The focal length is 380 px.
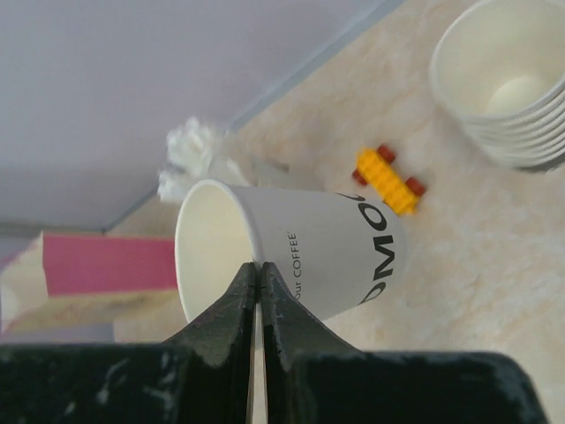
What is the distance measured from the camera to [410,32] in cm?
54.6

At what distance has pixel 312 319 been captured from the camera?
8.9cm

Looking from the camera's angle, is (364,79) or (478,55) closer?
(478,55)

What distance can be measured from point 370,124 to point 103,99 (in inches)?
17.13

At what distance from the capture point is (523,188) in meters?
0.435

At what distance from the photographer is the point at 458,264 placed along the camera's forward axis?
466 mm

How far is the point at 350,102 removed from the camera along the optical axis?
0.593m

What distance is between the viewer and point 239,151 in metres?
0.436

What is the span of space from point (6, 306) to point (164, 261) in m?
0.285

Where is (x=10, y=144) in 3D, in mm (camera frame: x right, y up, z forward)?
(-488, 121, 662)

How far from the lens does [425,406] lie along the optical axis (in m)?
0.030

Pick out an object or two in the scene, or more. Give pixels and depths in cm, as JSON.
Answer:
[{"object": "white paper cup", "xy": [320, 248], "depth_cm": 17.5}]

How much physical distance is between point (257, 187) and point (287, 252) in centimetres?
3.8

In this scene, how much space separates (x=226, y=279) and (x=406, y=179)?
373 mm

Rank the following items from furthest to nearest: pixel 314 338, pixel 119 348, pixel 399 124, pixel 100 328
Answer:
pixel 100 328 → pixel 399 124 → pixel 314 338 → pixel 119 348

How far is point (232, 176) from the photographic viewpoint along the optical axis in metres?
0.424

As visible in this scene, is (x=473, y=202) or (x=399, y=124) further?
(x=399, y=124)

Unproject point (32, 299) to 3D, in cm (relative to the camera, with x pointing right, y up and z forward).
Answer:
(-39.7, -13.9, 58.5)
